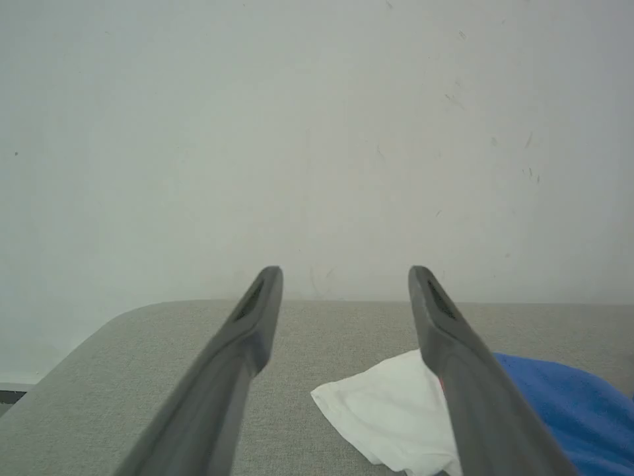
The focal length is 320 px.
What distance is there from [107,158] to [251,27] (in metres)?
0.338

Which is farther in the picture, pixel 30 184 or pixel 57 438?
pixel 30 184

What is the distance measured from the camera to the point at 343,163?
0.579 m

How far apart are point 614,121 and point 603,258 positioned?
0.268 metres

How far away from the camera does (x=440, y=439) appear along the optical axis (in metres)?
0.243

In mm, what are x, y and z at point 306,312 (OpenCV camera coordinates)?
(-15, 109, 475)

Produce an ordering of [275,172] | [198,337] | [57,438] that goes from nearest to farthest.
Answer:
[57,438] → [198,337] → [275,172]

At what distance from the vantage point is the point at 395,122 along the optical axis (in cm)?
55.1

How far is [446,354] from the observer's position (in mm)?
75

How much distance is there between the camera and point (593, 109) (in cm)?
50.9

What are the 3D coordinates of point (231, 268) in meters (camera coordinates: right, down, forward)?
(-0.167, 0.060, 0.663)

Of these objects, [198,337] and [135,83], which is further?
[135,83]

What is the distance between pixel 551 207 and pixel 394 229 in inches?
12.01

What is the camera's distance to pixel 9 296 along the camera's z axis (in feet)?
2.385

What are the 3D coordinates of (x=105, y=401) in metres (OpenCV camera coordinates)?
(-0.211, 0.164, 0.335)

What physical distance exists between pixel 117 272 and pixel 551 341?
0.766 m

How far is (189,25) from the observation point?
0.536m

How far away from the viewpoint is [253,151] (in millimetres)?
588

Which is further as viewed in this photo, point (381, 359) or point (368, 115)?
point (368, 115)

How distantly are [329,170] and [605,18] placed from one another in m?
0.524

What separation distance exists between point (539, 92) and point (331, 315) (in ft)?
1.677

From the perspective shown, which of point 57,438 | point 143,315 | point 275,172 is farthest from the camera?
point 275,172

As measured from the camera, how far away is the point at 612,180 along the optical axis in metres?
0.539
